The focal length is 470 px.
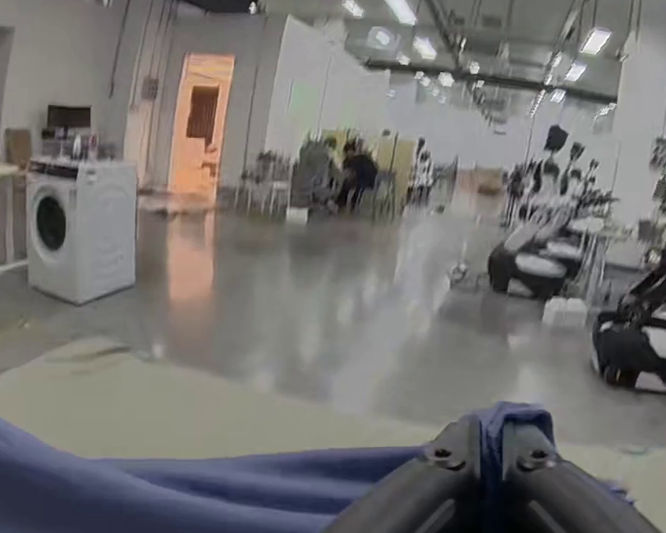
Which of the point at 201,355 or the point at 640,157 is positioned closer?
the point at 201,355

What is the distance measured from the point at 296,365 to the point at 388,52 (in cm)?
714.8

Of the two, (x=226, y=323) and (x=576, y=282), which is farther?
(x=576, y=282)

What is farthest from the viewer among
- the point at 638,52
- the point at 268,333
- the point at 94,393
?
the point at 638,52

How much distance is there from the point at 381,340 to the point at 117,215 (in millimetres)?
1935

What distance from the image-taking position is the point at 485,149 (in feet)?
23.947

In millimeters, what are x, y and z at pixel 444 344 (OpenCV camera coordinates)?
(689, 498, 2878)

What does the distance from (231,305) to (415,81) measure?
6.106 m

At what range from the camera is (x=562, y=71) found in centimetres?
694.8

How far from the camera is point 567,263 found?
4.081 m

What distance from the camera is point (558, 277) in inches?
148.19

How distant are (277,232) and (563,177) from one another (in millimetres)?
3421

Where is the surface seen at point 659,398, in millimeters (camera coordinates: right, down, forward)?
(1745, 787, 2082)

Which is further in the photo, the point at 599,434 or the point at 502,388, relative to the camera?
the point at 502,388

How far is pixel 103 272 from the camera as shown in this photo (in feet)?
9.784

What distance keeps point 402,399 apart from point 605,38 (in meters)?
6.692

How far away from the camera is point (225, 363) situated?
7.911ft

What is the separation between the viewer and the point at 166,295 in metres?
3.280

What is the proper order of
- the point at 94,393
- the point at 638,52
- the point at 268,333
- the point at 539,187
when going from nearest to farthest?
1. the point at 94,393
2. the point at 268,333
3. the point at 539,187
4. the point at 638,52

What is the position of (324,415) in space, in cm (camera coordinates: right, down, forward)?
(-3.4, 37.0, 115.2)

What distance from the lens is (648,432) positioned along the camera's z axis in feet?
5.817

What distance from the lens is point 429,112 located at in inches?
294.74

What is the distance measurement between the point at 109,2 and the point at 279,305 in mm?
6738
